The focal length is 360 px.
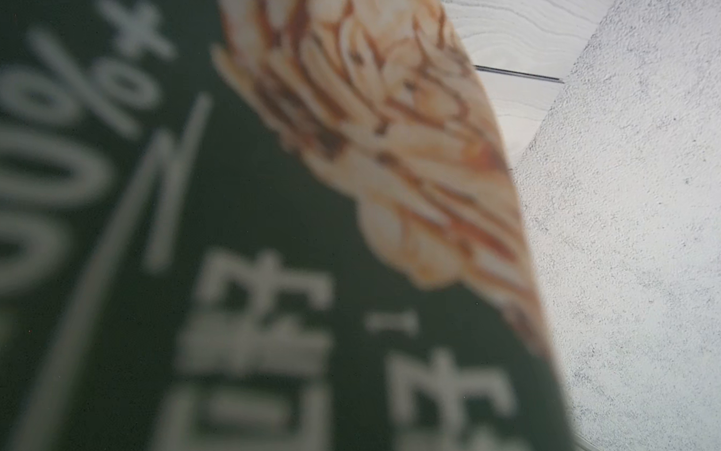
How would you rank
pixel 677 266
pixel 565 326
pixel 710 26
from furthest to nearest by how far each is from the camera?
pixel 565 326, pixel 677 266, pixel 710 26

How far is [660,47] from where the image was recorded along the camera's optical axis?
36.3cm

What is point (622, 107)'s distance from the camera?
0.405m

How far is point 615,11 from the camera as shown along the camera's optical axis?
1.220 ft

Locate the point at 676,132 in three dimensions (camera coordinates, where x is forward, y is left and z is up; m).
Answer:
(0.385, -0.380, 0.104)

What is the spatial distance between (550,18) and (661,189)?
0.246 m

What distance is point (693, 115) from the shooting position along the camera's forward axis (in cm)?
36.9

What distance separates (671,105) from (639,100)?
0.033 m

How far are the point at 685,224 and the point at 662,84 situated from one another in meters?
0.171

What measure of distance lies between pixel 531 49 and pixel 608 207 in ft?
0.740

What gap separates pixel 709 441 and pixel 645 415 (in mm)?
93

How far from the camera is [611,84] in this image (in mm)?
403

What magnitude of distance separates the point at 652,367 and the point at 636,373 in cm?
2.6

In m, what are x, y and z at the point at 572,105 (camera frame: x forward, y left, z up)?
(0.435, -0.276, 0.145)

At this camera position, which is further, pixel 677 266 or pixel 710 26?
pixel 677 266

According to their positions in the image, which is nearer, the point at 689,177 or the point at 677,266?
the point at 689,177

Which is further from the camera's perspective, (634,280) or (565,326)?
(565,326)

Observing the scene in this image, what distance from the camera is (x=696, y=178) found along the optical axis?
391mm

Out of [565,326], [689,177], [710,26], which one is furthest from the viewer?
[565,326]

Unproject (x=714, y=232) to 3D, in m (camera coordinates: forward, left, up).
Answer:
(0.401, -0.448, -0.009)

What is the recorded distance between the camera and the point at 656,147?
40.1 centimetres

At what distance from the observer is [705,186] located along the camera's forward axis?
38.8 centimetres

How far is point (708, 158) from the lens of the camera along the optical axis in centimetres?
37.6
